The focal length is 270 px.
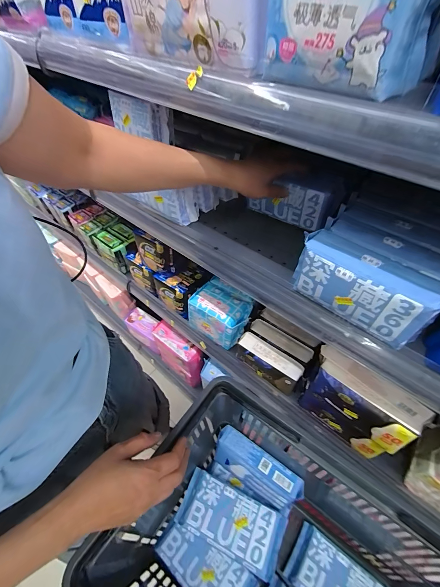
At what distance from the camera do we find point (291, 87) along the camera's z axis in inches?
9.66

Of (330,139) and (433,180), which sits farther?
(330,139)

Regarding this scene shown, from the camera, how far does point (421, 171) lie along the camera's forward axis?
20.3 centimetres

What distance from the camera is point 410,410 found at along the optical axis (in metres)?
0.404

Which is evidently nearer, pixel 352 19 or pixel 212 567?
pixel 352 19

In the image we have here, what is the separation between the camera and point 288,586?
0.454 meters

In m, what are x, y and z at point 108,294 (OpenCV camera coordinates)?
(-0.435, 0.005, 1.041)

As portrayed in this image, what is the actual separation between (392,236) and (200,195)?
0.323 metres

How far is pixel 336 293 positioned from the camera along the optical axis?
34.0cm

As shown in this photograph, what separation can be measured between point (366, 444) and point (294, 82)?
1.898 feet

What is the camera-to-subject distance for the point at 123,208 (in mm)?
584

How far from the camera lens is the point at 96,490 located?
266 mm

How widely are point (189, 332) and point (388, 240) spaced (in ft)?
1.802

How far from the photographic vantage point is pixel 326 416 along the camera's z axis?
54.1cm

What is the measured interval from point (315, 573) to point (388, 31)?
698 millimetres

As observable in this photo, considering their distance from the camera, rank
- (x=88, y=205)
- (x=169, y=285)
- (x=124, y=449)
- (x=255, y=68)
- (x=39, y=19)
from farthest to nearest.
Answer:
(x=88, y=205) > (x=169, y=285) > (x=39, y=19) > (x=124, y=449) > (x=255, y=68)

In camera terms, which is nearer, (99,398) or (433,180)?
(433,180)

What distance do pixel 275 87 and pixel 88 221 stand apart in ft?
2.679

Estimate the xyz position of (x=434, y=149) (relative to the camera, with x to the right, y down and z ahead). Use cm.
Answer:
(15.5, -10.4, 19.4)

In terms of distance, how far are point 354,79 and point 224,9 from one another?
5.33 inches

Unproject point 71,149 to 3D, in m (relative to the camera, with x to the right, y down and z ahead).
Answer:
(-0.160, -0.156, 0.289)

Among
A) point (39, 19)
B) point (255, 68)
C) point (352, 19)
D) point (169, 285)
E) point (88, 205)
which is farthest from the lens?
point (88, 205)

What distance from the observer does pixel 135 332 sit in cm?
106.5
